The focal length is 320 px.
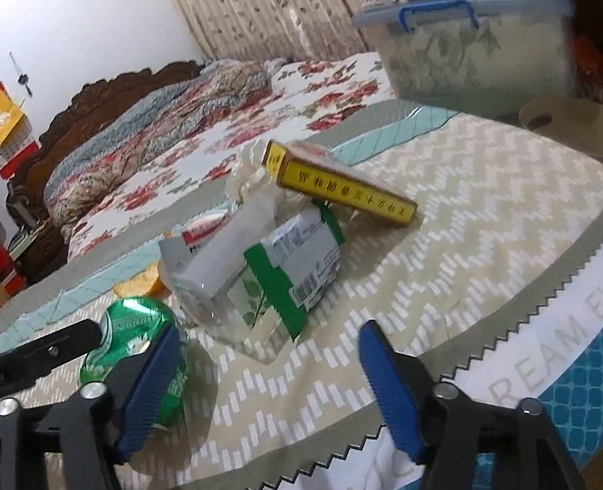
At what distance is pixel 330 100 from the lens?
965 mm

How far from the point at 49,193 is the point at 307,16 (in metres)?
1.825

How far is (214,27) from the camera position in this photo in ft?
6.085

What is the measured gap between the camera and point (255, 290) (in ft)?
0.683

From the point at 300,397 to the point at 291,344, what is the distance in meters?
0.042

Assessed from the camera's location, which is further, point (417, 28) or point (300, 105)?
point (300, 105)

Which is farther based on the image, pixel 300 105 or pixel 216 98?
pixel 216 98

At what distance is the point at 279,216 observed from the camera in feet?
0.779

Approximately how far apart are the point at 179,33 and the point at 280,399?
2.753m

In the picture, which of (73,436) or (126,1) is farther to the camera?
(126,1)

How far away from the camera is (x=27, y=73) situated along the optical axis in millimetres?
1403

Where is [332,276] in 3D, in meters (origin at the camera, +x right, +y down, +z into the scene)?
(0.023, 0.024, 0.241)

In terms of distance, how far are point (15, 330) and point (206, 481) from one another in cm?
48.3

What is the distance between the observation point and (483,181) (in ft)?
0.911

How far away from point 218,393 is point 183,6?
2.704 metres

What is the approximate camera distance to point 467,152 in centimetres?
32.9

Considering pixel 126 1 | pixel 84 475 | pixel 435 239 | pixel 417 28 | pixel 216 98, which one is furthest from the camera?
pixel 126 1

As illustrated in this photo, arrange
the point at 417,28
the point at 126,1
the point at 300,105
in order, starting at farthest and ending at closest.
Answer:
the point at 126,1 → the point at 300,105 → the point at 417,28

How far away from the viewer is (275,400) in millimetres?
179

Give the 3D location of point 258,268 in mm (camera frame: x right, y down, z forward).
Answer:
(-25, 14, 191)

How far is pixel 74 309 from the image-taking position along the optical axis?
0.352 m

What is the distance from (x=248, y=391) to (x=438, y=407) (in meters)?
0.146

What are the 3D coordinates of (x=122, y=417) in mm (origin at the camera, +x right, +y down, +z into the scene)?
(-43, 43, 62)
